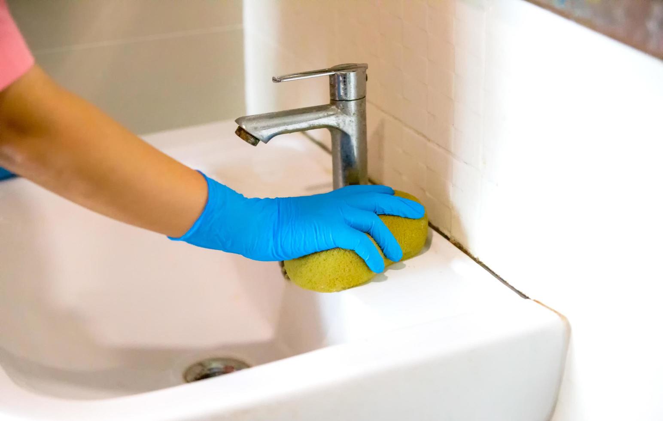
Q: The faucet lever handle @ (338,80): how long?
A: ~8.4 cm.
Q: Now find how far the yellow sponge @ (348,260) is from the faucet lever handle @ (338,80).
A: ~16.6 cm.
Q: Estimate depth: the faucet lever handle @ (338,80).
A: ~97.6 cm.
